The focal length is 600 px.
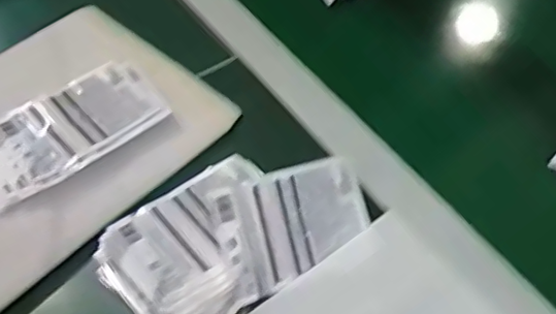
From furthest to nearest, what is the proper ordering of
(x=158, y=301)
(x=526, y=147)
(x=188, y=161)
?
(x=526, y=147), (x=188, y=161), (x=158, y=301)

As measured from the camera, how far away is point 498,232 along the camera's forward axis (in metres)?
0.784

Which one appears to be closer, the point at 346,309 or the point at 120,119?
the point at 346,309

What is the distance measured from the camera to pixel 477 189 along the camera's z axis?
2.573ft

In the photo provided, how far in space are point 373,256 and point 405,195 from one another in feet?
0.207

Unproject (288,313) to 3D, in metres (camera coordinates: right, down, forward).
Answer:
(0.009, 0.130, 0.505)

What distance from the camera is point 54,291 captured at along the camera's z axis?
526mm

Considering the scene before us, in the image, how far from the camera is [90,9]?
0.722 metres

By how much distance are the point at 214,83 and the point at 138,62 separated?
0.085 meters

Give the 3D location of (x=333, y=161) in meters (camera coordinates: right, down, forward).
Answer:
(0.050, 0.004, 0.538)

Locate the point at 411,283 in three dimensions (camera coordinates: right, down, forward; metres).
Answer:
(0.115, 0.109, 0.519)

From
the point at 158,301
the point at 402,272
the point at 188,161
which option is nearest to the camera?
the point at 158,301

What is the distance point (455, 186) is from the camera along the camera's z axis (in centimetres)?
79.2

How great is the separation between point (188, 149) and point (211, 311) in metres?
0.169

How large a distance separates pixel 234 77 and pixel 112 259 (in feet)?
0.826

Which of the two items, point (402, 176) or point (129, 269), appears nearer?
point (129, 269)

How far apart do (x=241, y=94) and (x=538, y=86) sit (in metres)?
0.373

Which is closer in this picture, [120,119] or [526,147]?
[120,119]

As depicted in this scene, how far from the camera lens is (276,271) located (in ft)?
1.681

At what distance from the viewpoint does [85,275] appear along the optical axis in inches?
21.00

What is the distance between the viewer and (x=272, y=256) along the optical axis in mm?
512

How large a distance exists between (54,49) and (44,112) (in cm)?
10.4

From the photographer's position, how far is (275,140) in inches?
26.43
